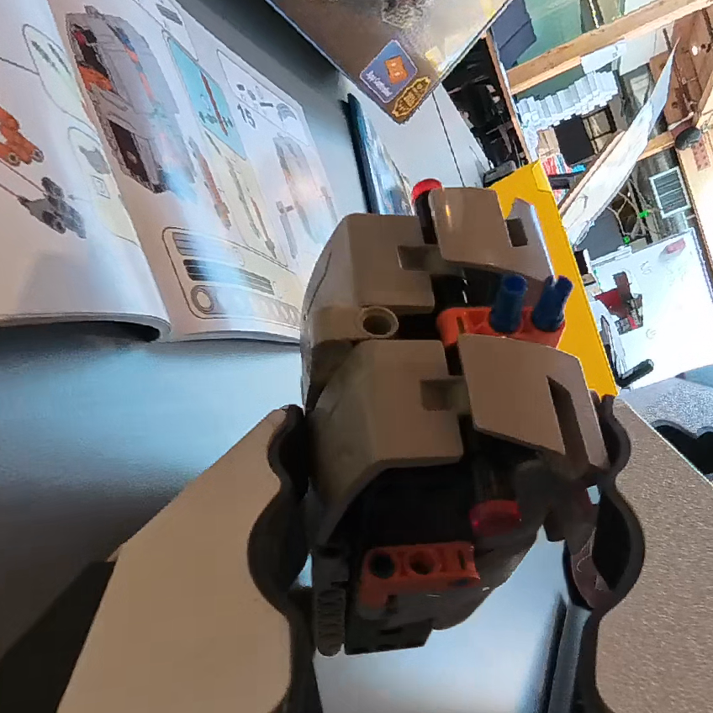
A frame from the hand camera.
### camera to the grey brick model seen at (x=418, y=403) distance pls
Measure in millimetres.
108

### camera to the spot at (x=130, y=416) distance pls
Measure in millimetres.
162

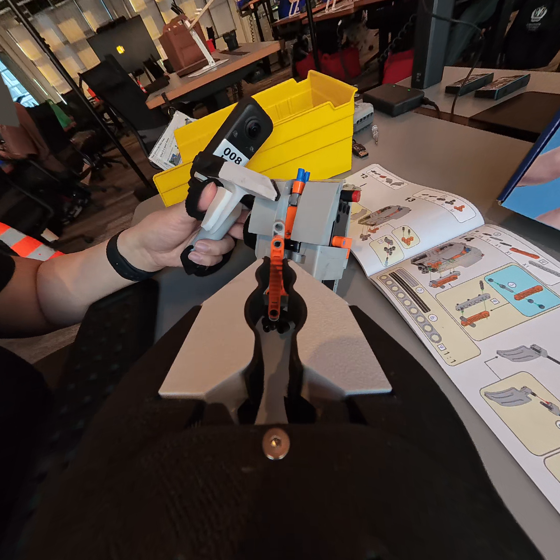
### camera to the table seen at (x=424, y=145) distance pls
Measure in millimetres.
347

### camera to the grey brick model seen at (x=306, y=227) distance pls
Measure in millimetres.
155

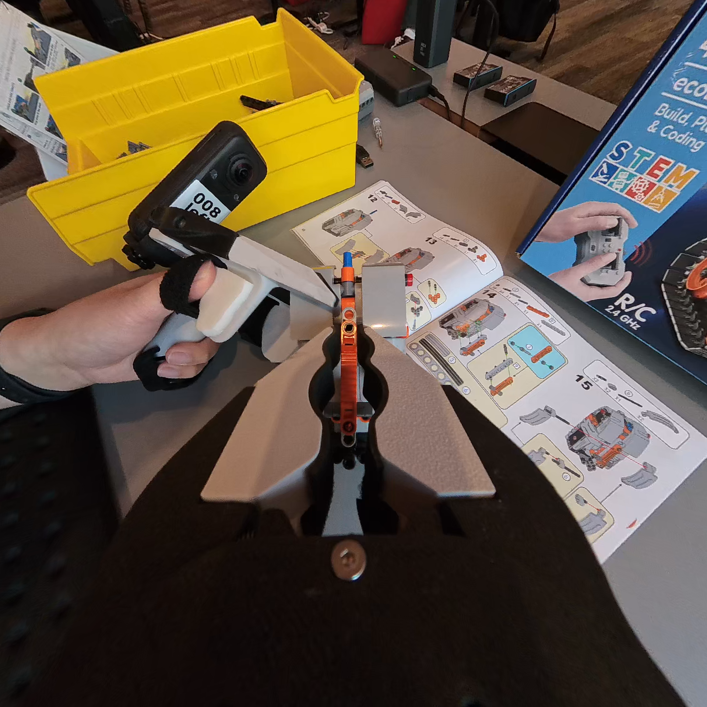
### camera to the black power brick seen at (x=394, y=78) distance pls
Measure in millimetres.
417

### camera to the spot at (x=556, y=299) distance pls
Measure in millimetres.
259

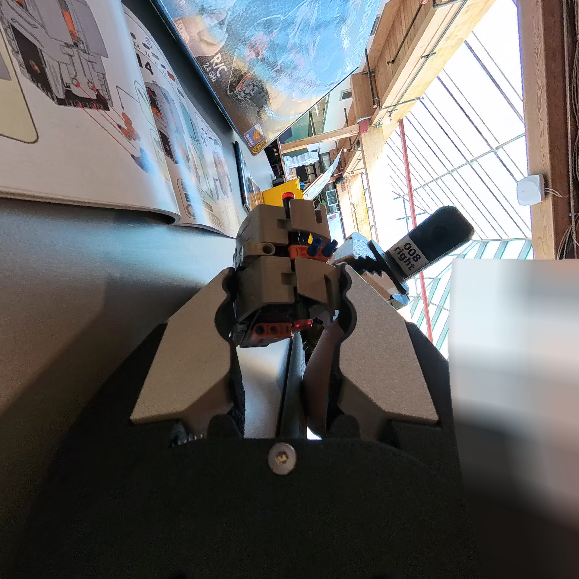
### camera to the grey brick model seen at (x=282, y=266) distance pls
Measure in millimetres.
116

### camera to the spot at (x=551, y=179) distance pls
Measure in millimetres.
2023

